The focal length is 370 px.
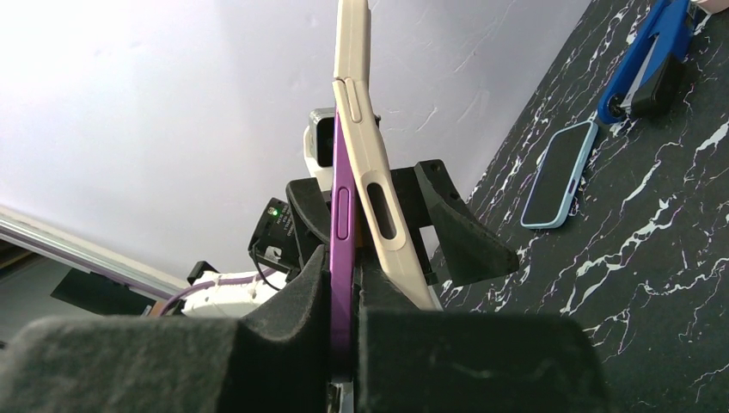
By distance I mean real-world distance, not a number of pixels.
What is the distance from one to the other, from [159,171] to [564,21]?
80.5cm

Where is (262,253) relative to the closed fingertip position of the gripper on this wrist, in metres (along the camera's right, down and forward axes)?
(-0.084, 0.021, 0.186)

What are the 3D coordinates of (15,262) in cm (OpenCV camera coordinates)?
(-269.8, 40.4, 284.1)

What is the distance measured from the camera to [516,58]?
69.5 centimetres

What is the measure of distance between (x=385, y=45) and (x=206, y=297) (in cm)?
51.7

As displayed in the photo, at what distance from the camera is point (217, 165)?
2.333ft

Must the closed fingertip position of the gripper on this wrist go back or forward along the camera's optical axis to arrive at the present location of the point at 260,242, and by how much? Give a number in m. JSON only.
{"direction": "forward", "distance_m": 0.180}

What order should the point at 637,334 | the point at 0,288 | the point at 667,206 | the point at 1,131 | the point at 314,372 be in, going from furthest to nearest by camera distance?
the point at 0,288 > the point at 1,131 > the point at 667,206 > the point at 637,334 > the point at 314,372

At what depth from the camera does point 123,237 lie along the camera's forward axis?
73.9 cm

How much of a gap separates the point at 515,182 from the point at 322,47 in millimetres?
410

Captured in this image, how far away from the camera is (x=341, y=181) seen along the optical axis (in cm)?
11.9

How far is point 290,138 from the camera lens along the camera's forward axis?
2.320 ft

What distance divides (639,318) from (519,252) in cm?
19.7

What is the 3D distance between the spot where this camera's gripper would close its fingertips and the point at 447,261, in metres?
0.142

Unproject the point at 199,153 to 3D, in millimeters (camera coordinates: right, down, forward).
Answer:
(-313, -107, 703)

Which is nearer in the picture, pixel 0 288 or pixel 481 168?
pixel 481 168

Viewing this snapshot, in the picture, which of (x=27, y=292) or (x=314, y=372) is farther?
(x=27, y=292)

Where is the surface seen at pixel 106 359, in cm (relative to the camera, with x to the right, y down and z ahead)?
(-2.2, 1.3, 3.1)

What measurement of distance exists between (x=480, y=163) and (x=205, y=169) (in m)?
0.534

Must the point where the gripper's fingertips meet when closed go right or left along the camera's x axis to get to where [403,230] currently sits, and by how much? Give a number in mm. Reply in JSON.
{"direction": "right", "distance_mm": 20}

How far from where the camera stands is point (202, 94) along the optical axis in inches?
26.61

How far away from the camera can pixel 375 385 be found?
0.030 meters

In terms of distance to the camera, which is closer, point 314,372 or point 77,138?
point 314,372

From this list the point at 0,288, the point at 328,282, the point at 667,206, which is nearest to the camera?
the point at 328,282

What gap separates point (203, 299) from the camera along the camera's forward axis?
1.543 feet

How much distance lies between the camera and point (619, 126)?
441 mm

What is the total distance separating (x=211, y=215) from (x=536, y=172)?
1.949 ft
